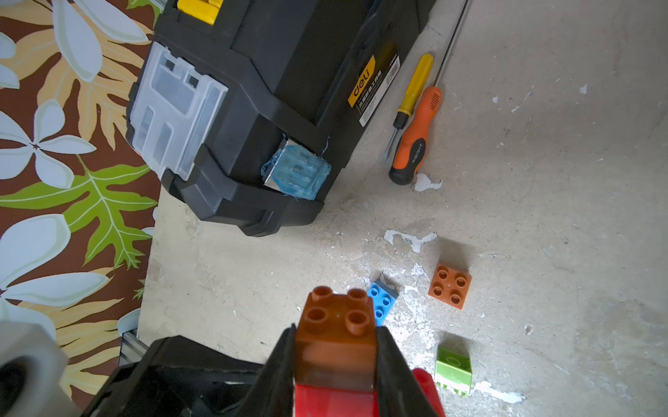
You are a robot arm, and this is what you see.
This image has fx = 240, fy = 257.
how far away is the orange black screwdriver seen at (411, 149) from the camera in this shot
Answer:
The distance between the lens and the orange black screwdriver seen at (411, 149) is 26.2 cm.
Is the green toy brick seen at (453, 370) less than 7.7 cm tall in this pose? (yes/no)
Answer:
Yes.
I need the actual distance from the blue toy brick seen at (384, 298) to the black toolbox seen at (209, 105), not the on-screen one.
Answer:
Straight-line distance, the blue toy brick seen at (384, 298) to the black toolbox seen at (209, 105): 24.8 cm.
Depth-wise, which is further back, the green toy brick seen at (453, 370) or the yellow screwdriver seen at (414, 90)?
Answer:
Ranking the green toy brick seen at (453, 370) and the yellow screwdriver seen at (414, 90) by depth, the farther comes out as the yellow screwdriver.
